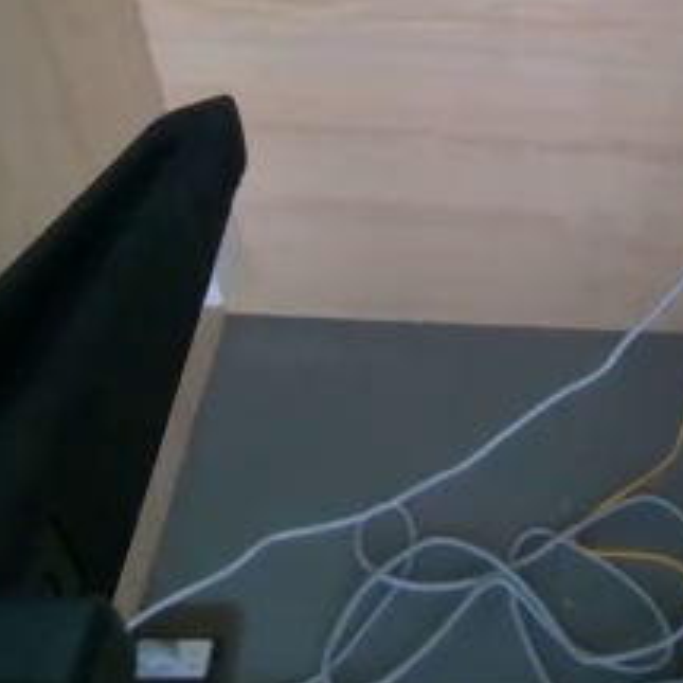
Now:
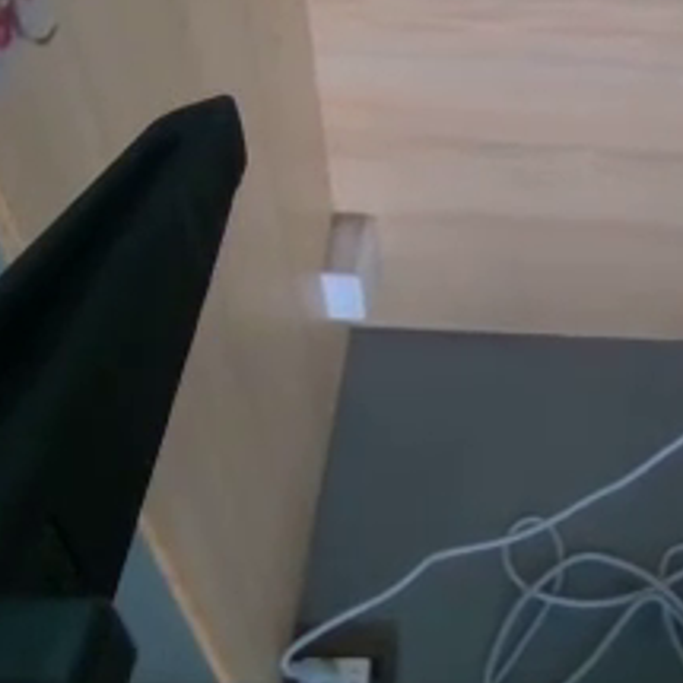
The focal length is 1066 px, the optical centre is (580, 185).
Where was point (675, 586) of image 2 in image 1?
[522, 569]
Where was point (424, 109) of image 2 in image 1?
[259, 94]
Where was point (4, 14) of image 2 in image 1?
out of view
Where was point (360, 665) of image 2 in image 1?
[202, 647]
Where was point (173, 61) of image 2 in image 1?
out of view
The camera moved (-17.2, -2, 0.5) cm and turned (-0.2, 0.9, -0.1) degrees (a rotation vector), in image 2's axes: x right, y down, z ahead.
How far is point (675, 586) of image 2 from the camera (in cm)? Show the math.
Match in image 1: (522, 569)
Lens distortion: small
With the camera's turn undone = (522, 569) rotated by (0.2, -0.9, 0.1) degrees = (505, 565)
Disparity in x = 505 - 675 = -170 px
Pixels from centre = 505 - 580 = -75 px
Depth = (focal length · move right - pixels from centre · move ahead) / disparity = (1066 · (-17.2) - (-75) · 0.5) / (-170) = (-18335.2 - (-37.5)) / (-170) = -18297.7 / (-170) = 107.6 cm
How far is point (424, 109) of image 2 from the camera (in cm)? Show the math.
Match in image 1: (259, 94)
Lens distortion: small
With the camera's turn undone = (259, 94) rotated by (0.2, -0.9, 0.1) degrees = (241, 89)
Disparity in x = 241 - 424 = -183 px
Pixels from centre = 241 - 580 = -339 px
Depth = (focal length · move right - pixels from centre · move ahead) / disparity = (1066 · (-17.2) - (-339) · 0.5) / (-183) = (-18335.2 - (-169.5)) / (-183) = -18165.7 / (-183) = 99.3 cm
